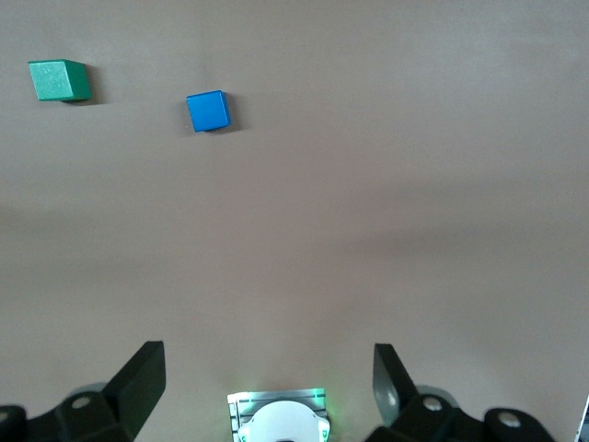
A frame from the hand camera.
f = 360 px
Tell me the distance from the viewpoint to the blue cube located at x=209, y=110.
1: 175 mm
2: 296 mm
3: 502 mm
3
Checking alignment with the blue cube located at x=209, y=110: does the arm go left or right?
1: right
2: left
2
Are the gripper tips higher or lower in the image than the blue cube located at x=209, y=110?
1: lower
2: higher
1
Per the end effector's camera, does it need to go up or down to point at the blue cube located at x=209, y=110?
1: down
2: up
2
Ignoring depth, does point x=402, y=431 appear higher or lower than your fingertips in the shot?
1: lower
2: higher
1
